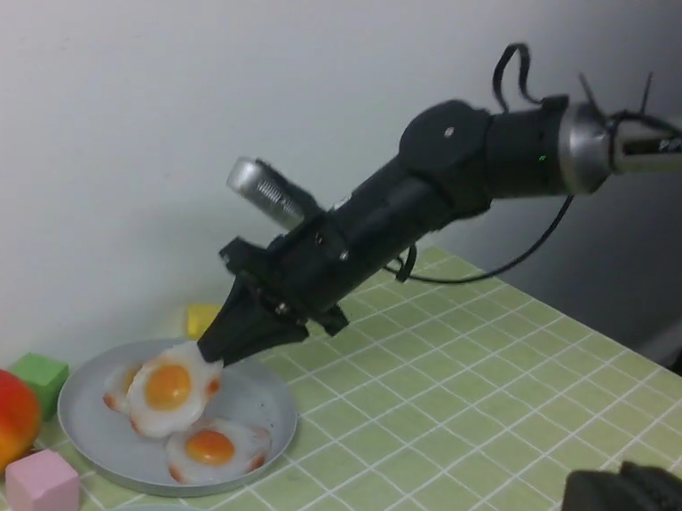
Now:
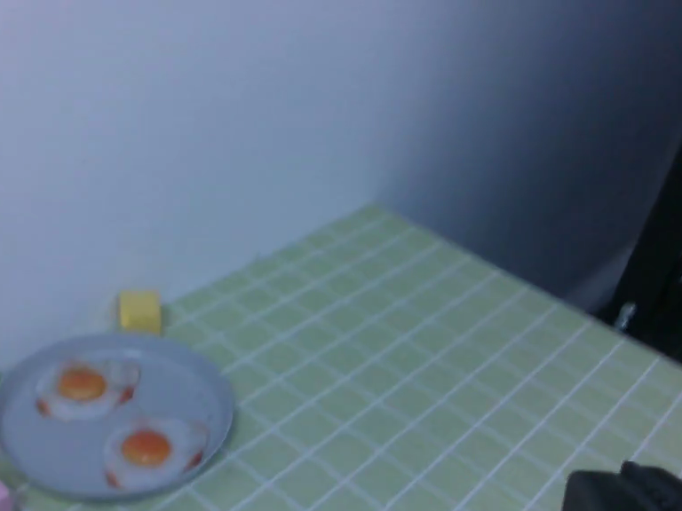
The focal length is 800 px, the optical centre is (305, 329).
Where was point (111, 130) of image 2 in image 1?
[199, 137]
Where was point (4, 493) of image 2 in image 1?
[72, 475]
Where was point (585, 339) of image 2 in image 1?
[655, 384]
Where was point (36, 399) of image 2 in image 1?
[104, 393]
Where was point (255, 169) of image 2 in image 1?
[329, 192]
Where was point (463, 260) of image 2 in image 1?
[528, 301]
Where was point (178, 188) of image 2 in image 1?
hidden
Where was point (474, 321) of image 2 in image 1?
[540, 358]
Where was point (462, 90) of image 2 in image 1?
hidden
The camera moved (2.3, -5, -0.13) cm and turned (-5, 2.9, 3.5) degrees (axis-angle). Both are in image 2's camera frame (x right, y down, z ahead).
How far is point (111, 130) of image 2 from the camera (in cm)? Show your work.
In image 1: (199, 137)
Lens distortion: small
With the camera's turn undone = (199, 137) rotated by (5, -2.9, -3.5) degrees = (140, 68)
Disparity in y = 68 - 130 = -62 px
Pixels from centre = 68 - 329 = -261 px
Depth = (focal length × move down - pixels from centre × move ahead) / disparity = (800 × (-5) - (-261) × (-0.13)) / (-62) = (-4000 - 33.93) / (-62) = -4033.93 / (-62) = 65.1 cm
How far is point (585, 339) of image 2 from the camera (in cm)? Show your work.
In image 1: (655, 384)
Lens distortion: small
With the camera's turn undone = (655, 384) rotated by (5, -2.9, -3.5) degrees = (608, 294)
Disparity in y = 294 - 339 = -45 px
Pixels from centre = 294 - 329 = -35 px
Depth = (focal length × move down - pixels from centre × move ahead) / disparity = (800 × (-5) - (-35) × (-0.13)) / (-45) = (-4000 - 4.55) / (-45) = -4004.55 / (-45) = 89.0 cm
